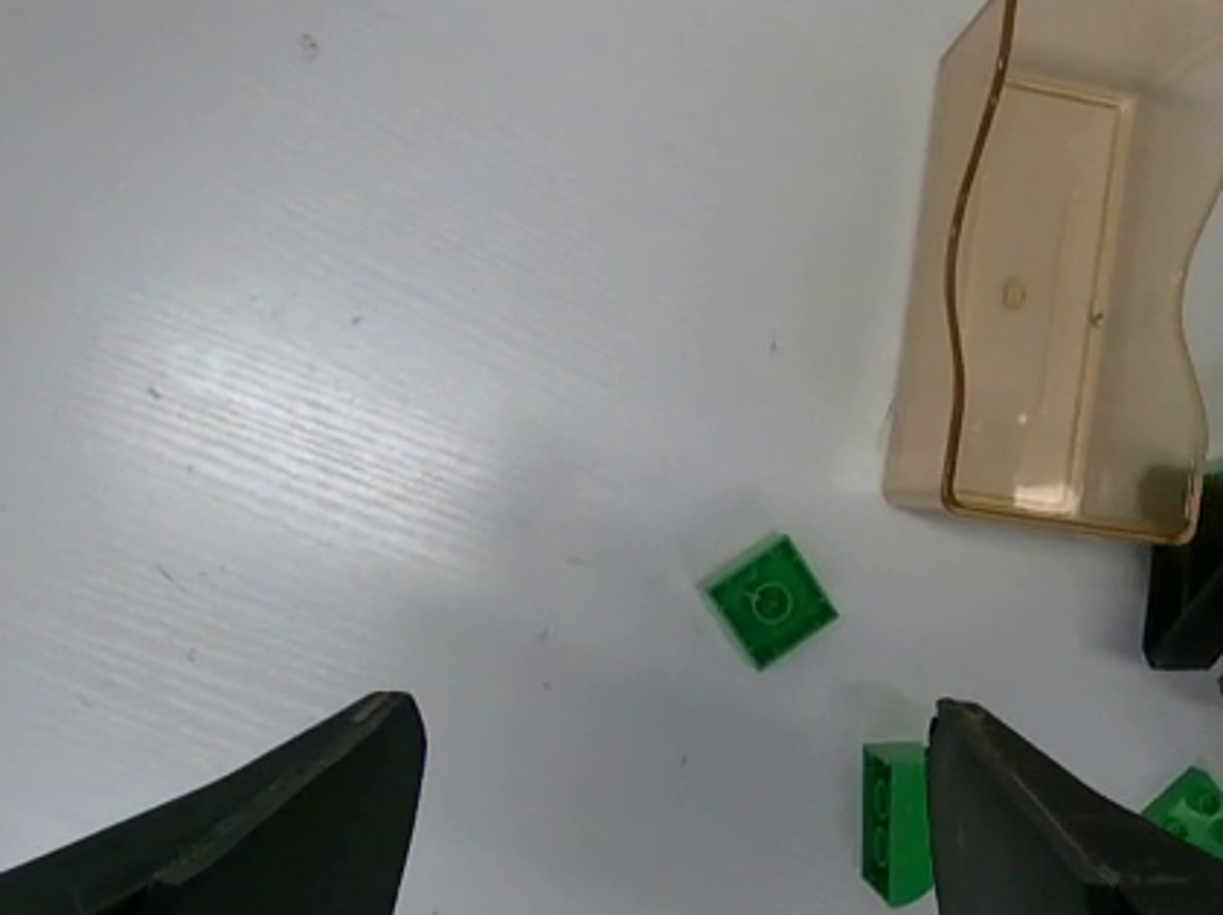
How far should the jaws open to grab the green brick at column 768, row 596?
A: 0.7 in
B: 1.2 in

B

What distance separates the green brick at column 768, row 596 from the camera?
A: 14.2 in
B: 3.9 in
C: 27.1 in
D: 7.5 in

A

